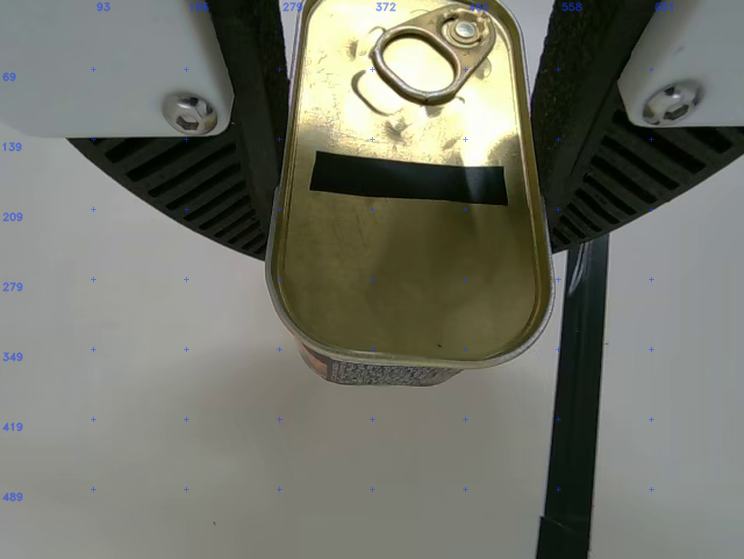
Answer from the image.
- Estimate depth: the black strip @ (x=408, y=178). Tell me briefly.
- 9.5 cm from the camera.
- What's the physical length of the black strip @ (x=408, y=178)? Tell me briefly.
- 4.1 cm or so.
